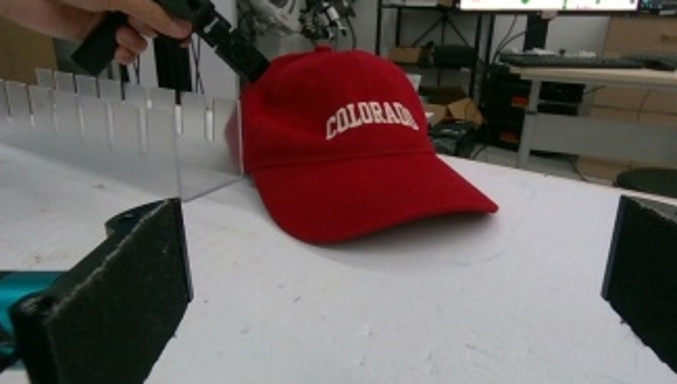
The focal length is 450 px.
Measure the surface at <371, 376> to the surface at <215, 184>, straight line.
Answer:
227 mm
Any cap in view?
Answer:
Yes
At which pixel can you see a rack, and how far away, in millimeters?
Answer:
<103, 130>, 360 mm
